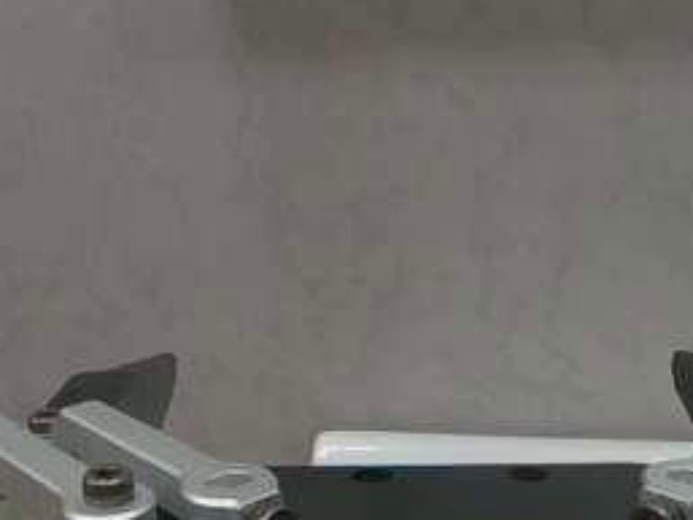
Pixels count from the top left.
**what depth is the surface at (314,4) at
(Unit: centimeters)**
about 63.0 cm

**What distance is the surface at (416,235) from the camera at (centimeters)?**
about 65.6 cm

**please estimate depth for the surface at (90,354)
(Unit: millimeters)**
about 707 mm

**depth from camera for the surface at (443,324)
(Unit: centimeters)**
about 66.7 cm

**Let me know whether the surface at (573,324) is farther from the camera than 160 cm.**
no

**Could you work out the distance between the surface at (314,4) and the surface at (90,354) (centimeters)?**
about 27.2 cm

